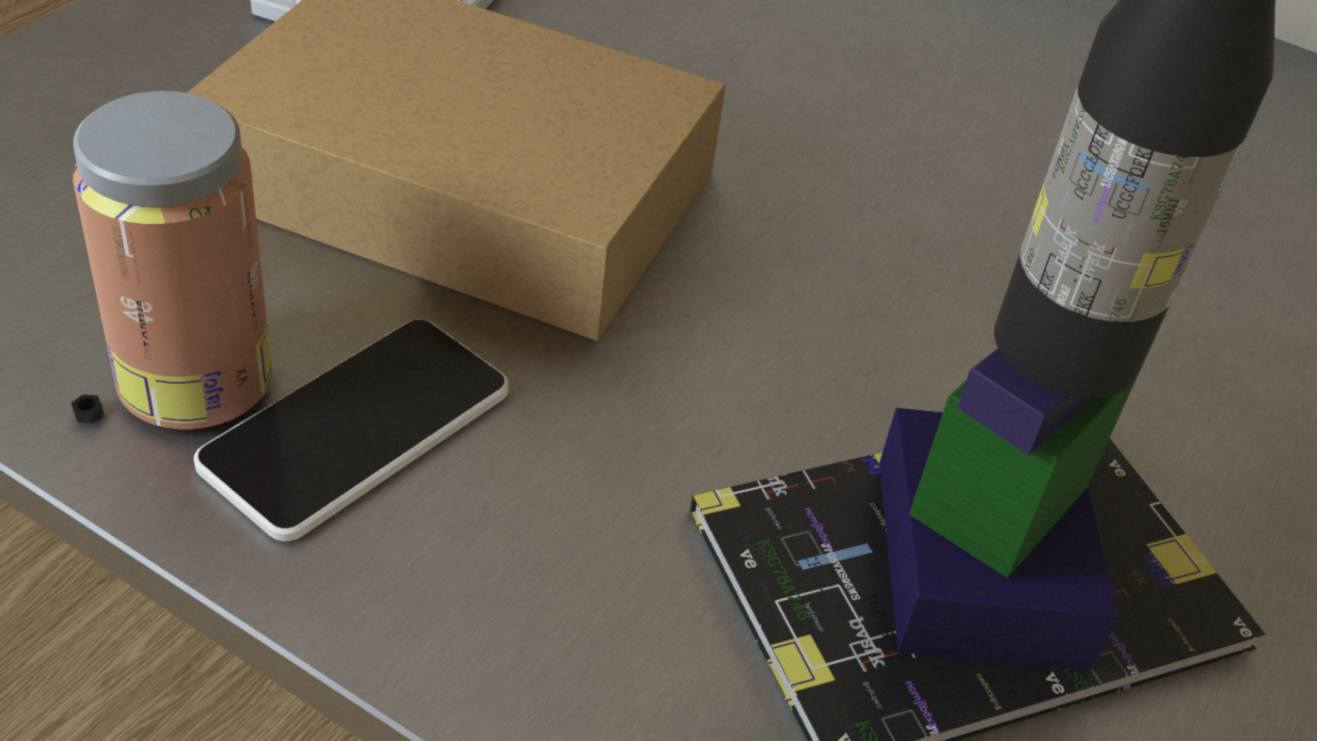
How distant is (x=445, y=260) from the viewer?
0.806m

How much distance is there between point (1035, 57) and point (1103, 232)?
57.0 cm

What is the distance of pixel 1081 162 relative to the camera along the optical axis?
52.5 cm

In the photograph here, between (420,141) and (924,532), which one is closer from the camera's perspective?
(924,532)

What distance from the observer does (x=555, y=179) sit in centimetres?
79.4

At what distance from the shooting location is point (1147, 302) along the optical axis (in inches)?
21.69

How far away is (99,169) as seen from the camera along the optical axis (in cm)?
62.3

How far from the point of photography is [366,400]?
74.0 cm

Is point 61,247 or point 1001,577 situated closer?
point 1001,577

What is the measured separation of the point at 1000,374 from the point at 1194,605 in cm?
19.1

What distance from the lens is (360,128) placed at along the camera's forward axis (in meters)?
0.809

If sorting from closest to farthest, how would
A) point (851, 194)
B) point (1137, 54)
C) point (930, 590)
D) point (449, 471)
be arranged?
point (1137, 54) < point (930, 590) < point (449, 471) < point (851, 194)

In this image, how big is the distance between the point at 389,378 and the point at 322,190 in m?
0.125

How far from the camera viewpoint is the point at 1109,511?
733mm

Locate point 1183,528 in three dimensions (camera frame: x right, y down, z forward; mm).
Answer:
(263, 79, 746)

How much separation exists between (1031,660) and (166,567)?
0.386 metres

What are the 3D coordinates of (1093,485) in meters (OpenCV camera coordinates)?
(0.217, 0.057, 0.744)
